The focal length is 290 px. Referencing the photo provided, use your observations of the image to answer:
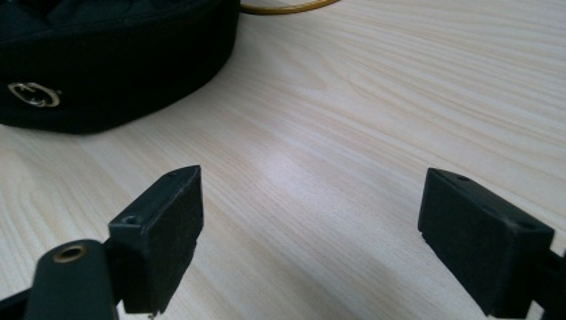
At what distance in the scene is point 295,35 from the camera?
0.231 metres

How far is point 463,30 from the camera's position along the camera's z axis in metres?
0.214

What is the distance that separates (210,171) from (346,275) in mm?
92

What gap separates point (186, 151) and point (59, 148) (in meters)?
0.091

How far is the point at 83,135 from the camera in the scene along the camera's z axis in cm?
19.6

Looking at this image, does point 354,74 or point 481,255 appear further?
point 354,74

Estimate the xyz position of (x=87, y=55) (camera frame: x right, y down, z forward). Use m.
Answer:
(-0.104, -0.056, 0.154)

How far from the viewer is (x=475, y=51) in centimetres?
19.9

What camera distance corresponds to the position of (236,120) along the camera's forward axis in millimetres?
187

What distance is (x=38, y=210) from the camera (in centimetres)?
16.6

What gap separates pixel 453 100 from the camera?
0.567ft

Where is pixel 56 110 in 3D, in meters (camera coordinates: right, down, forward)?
(-0.141, -0.031, 0.180)

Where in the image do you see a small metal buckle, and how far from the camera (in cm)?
(30,95), 16.7 cm

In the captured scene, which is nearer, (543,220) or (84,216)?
(543,220)

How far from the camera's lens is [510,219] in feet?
0.210

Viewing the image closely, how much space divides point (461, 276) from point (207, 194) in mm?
121

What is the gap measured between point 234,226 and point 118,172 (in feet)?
0.276

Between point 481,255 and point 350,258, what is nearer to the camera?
point 481,255
